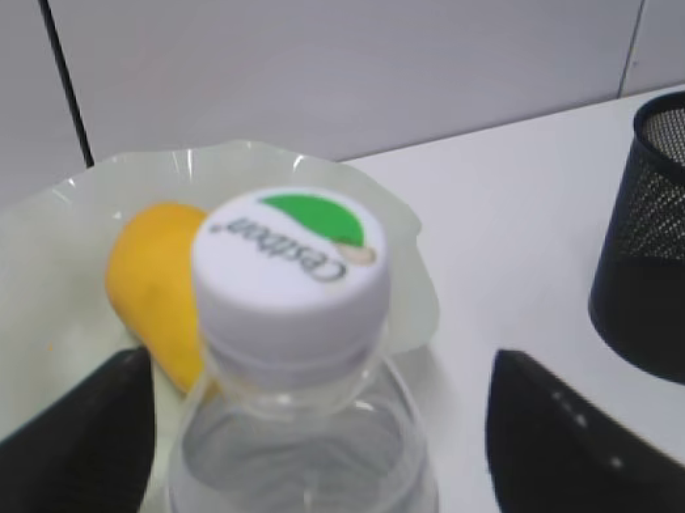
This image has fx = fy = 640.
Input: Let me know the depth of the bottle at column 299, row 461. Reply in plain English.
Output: That's 117 mm.
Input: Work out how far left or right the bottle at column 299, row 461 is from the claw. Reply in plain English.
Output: About 4 mm left, I think.
